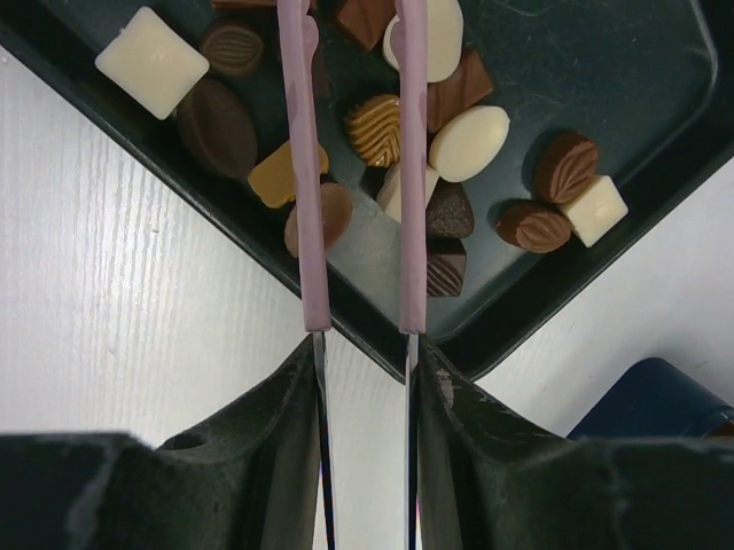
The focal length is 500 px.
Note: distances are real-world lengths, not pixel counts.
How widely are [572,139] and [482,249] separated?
0.07 meters

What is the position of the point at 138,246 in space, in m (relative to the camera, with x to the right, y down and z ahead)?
(-0.098, -0.012, 0.212)

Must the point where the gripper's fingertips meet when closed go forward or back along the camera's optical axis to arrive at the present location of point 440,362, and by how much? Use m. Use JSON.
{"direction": "back", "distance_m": 0.035}

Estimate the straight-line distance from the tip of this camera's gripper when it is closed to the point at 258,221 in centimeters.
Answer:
8.4

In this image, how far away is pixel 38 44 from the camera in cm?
16.1

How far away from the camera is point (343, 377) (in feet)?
0.87

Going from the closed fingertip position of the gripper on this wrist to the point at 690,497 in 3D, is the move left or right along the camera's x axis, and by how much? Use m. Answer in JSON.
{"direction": "right", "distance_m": 0.021}

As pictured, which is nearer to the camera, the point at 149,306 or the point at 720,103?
the point at 149,306

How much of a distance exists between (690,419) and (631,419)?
0.109 feet

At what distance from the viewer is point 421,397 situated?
0.11m

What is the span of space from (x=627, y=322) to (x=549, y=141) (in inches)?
5.32

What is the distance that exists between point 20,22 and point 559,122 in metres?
0.22

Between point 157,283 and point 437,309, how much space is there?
5.39 inches

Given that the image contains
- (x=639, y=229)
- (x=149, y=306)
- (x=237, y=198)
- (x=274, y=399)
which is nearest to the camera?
(x=274, y=399)

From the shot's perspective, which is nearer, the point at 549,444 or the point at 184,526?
the point at 184,526

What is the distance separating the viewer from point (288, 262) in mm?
211

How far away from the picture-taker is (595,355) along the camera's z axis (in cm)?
30.7

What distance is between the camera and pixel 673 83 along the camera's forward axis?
0.24m

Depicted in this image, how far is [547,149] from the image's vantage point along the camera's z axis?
23.7 centimetres

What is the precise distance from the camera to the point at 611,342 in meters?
0.30

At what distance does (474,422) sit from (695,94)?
9.91 inches

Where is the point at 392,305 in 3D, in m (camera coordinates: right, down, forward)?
(0.013, 0.016, 0.254)

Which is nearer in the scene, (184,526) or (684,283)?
(184,526)

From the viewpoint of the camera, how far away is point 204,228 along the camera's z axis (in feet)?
0.71

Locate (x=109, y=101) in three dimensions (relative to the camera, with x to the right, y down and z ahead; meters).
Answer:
(-0.089, -0.060, 0.172)

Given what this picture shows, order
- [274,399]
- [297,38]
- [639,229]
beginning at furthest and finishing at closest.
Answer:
[639,229]
[297,38]
[274,399]

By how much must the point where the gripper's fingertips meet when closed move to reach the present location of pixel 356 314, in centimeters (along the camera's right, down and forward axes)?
(-0.5, 0.0, 8.7)
